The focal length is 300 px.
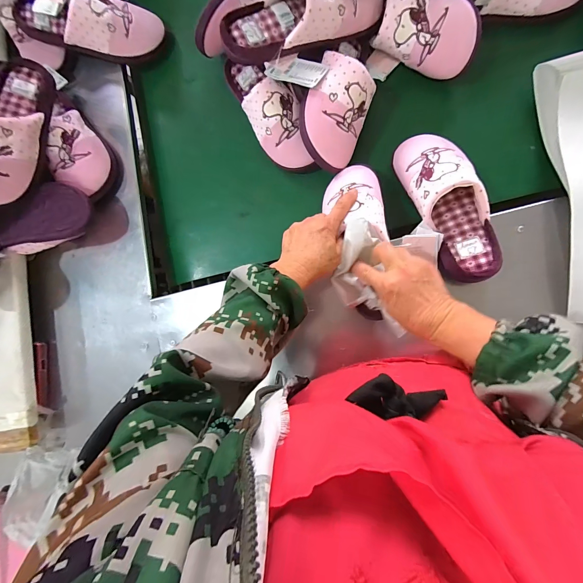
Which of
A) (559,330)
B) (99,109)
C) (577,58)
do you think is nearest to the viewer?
(559,330)

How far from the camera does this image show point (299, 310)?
0.346 m

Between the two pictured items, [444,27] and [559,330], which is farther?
[444,27]

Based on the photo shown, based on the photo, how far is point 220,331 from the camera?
308 mm

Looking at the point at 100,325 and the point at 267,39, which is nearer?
the point at 267,39

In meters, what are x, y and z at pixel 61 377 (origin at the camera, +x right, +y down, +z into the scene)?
(-0.437, 0.160, 0.618)

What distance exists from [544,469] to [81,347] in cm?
70.8

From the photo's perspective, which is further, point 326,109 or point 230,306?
point 326,109

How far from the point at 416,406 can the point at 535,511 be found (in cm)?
9.2

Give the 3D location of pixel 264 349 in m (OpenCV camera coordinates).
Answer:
(-0.026, 0.059, 0.326)

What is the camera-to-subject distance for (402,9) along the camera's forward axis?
0.385 metres

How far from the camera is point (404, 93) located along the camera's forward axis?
1.571 ft

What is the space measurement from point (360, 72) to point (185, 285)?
18.27 inches

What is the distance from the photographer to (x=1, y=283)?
0.560m

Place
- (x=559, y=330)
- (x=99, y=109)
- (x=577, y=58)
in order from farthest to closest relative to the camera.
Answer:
(x=99, y=109), (x=577, y=58), (x=559, y=330)

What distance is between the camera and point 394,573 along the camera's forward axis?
129 millimetres

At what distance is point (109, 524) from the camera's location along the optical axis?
16.8 cm

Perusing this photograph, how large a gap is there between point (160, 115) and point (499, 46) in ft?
1.981

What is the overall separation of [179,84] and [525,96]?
0.604 metres

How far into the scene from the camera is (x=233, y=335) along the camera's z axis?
309mm

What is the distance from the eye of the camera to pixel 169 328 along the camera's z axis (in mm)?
563

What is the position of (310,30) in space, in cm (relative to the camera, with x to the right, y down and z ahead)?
(2.7, -35.4, 38.8)

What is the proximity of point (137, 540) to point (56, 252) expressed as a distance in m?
0.629
